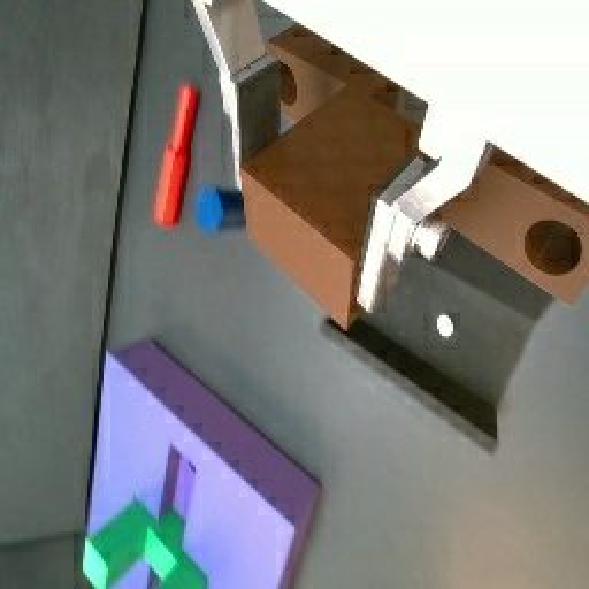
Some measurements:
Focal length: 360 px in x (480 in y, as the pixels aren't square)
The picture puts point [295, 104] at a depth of 0.232 m.
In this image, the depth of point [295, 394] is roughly 0.330 m.
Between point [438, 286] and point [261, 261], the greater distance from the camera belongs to point [261, 261].
